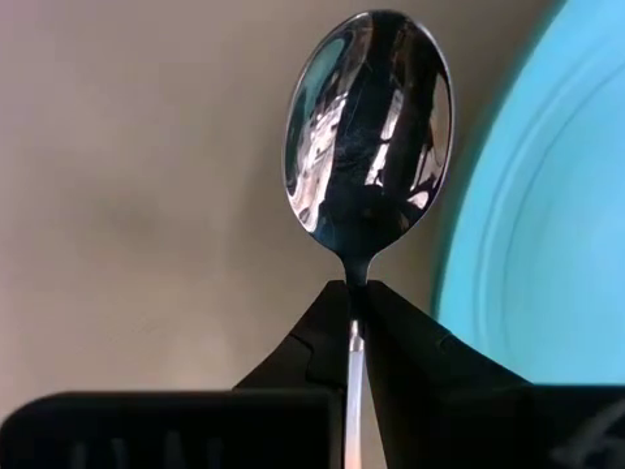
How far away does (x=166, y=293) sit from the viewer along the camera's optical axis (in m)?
0.128

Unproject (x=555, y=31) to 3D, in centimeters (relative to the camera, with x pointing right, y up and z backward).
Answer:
(6.3, 5.3, -10.7)

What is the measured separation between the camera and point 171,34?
0.366 feet

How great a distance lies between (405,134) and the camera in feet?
0.310

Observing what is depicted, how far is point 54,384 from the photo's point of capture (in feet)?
0.420

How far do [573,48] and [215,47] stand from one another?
10.0 cm

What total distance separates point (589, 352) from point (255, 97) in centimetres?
14.8

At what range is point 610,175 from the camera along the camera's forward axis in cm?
13.9

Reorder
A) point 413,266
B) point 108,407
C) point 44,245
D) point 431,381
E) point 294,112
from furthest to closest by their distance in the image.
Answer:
1. point 413,266
2. point 44,245
3. point 294,112
4. point 431,381
5. point 108,407

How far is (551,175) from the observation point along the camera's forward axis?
0.437ft

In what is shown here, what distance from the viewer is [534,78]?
0.372 feet

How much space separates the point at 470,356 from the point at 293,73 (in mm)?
89

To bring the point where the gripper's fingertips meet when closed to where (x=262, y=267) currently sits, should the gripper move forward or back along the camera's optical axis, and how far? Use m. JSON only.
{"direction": "forward", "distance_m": 0.023}

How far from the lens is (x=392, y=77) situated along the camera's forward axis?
0.304ft

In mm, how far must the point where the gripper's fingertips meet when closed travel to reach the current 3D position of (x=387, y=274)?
32

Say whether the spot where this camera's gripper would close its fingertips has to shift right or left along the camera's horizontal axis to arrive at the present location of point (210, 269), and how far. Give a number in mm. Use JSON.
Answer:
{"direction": "left", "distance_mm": 44}

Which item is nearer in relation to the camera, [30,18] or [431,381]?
[431,381]

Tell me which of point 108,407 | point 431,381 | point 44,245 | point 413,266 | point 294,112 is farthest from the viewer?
point 413,266

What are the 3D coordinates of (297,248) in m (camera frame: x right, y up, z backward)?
(-0.005, -0.004, -0.133)

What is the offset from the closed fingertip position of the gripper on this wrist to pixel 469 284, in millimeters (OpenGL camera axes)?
(35, 3, -20)

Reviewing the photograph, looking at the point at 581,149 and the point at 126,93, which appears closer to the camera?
the point at 126,93

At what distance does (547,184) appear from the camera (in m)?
0.134

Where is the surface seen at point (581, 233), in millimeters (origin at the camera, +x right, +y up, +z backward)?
(92, 0, -142)

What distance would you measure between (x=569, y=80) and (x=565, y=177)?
3.1cm

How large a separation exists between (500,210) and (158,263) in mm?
104

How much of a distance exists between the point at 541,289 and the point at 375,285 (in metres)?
0.077

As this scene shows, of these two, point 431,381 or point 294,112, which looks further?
point 294,112
